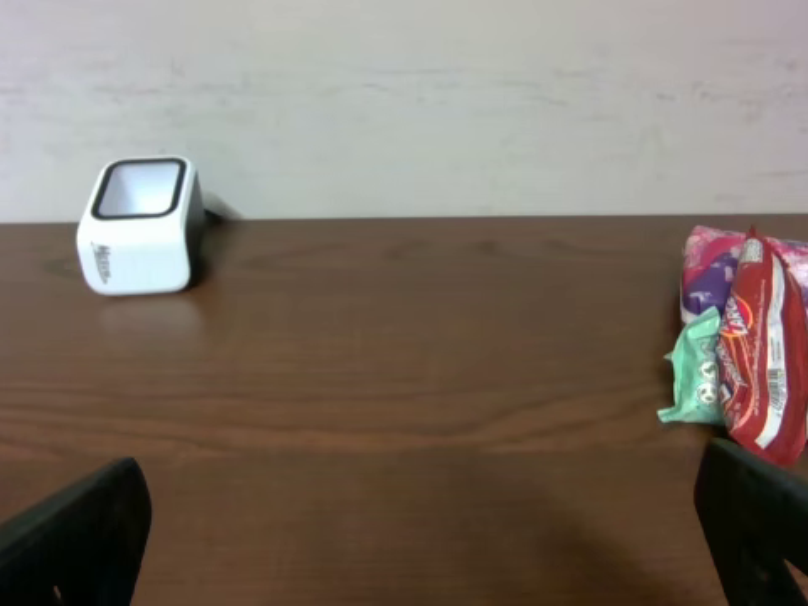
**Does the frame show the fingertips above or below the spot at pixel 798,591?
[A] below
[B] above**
B

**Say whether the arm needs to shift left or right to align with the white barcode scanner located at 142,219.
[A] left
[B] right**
A

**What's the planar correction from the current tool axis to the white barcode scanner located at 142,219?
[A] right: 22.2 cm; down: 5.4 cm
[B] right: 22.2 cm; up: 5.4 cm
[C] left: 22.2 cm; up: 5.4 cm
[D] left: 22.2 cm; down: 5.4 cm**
D

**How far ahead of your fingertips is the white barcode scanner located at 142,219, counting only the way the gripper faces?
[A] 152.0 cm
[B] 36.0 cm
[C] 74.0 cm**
B

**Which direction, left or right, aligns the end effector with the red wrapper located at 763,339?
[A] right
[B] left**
A

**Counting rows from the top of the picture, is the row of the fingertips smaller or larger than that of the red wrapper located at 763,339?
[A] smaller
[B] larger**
B

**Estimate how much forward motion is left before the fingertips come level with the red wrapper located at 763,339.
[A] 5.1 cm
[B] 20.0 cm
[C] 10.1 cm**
B

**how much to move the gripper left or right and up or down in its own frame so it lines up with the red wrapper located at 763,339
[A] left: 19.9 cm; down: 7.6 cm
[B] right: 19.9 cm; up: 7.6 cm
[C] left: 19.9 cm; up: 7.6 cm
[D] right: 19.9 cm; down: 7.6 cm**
D

